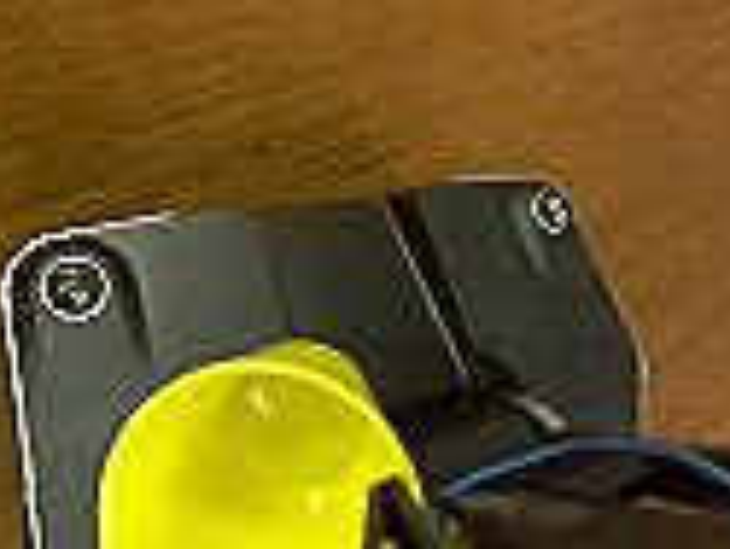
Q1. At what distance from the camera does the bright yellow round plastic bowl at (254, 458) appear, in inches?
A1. about 7.3in

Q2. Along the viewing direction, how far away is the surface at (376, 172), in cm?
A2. about 74.1cm

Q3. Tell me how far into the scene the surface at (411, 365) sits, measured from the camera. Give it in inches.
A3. about 22.2in

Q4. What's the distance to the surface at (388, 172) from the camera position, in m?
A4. about 0.734m

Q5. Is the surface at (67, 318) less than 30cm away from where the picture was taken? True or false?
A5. false

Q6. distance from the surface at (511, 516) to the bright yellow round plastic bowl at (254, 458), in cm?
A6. about 8.7cm

